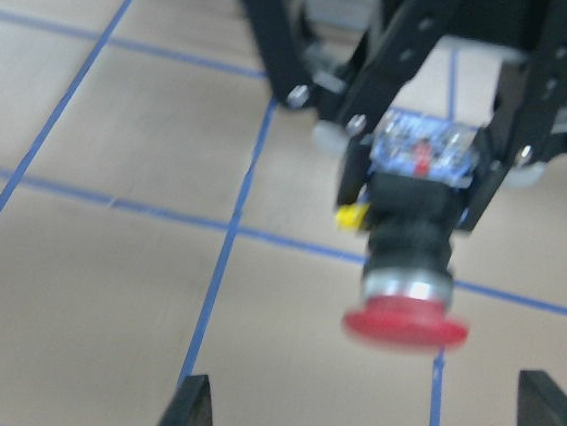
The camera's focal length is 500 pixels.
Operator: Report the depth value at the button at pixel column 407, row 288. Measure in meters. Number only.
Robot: 0.186
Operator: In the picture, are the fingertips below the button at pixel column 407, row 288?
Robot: yes
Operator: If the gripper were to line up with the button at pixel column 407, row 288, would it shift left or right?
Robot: right
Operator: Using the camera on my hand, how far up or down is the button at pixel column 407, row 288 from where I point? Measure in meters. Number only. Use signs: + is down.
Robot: -0.023
